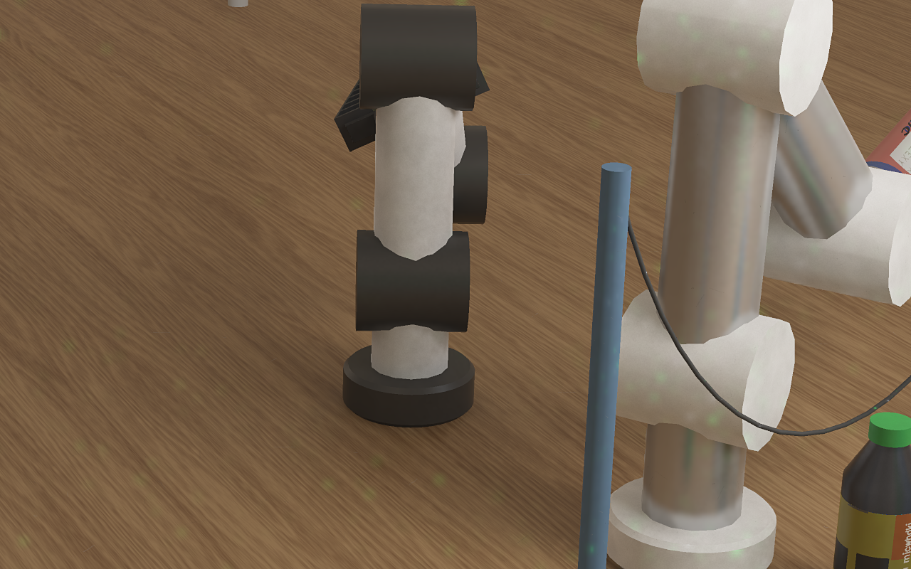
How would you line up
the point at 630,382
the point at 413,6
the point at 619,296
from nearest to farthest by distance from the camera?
1. the point at 619,296
2. the point at 630,382
3. the point at 413,6

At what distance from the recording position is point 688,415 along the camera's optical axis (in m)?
1.592

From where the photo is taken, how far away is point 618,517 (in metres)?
1.648

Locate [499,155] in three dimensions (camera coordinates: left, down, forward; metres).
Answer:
(-0.050, -0.145, 2.561)

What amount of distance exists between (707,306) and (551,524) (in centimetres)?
23.7

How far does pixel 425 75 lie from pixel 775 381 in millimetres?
384

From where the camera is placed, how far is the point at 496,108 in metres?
2.733

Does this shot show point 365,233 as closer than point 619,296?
No

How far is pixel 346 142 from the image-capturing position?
6.881 ft

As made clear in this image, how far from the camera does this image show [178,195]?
2.394 metres

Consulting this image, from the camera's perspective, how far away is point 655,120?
270.9 centimetres

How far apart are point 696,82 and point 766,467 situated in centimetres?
40.9

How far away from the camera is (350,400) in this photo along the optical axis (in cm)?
188.3

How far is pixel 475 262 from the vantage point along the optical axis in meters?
2.236

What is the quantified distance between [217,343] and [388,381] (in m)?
0.220

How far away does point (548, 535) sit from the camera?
66.68 inches

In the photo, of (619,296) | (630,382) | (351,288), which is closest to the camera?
(619,296)

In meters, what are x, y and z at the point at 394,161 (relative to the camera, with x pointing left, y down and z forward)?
(0.049, -0.099, 1.821)

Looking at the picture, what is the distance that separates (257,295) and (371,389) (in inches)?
12.04

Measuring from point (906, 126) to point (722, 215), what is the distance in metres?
0.388

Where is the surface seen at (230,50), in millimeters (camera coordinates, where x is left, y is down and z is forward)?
(290, -301, 2937)

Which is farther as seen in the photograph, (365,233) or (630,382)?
(365,233)

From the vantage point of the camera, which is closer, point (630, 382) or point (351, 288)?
point (630, 382)
